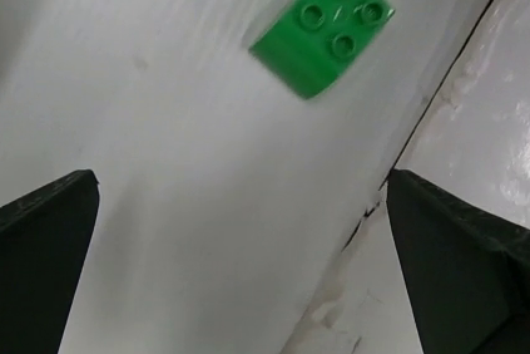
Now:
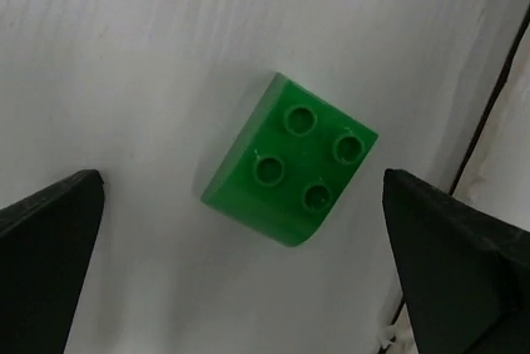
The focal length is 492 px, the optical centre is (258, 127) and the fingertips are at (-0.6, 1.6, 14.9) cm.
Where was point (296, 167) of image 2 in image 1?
[332, 19]
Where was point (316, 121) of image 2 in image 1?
out of view
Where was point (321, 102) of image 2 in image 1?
out of view
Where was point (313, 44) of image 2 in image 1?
out of view
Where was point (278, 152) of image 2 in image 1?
[322, 3]
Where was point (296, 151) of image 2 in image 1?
[334, 5]
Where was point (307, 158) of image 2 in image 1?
[342, 14]
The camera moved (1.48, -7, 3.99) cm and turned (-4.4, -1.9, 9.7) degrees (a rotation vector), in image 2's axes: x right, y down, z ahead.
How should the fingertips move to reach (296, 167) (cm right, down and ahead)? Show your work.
Match in image 1: (332, 19)
Lens distortion: small
Without the rotation = (332, 19) rotated by (4.4, 1.9, -9.7) degrees = (327, -35)
Disparity in y = -35 - 167 = -202 px
Pixels from centre = -35 - 127 = -162 px
Depth = (focal length × move down - pixels from centre × move ahead) / disparity = (492 × (-7) - (-162) × 3.99) / (-202) = (-3444 - (-646.38)) / (-202) = -2797.62 / (-202) = 13.8 cm
Right of the camera = (x - centre x) × depth / focal length = (296 - 258) × 13.8 / 492 = 1.1 cm
Down from the camera = (y - centre y) × depth / focal length = (167 - 127) × 13.8 / 492 = 1.1 cm
From the fingertips = (right, down, depth) - fingertips = (1.1, 1.1, 13.8) - (-0.6, 1.6, 14.9) = (1.7, -0.5, -1.1) cm
Would the fingertips close on that exact spot? maybe
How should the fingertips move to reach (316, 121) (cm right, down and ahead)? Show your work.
Match in image 1: out of view, so can't triangulate
Depth by eye ≈ 13.3 cm
Right of the camera = (x - centre x) × depth / focal length = (316 - 258) × 13.3 / 492 = 1.6 cm
Down from the camera = (y - centre y) × depth / focal length = (121 - 127) × 13.3 / 492 = -0.2 cm
From the fingertips = (right, down, depth) - fingertips = (1.6, -0.2, 13.3) - (-0.6, 1.6, 14.9) = (2.2, -1.8, -1.6) cm
Would the fingertips close on that exact spot? no
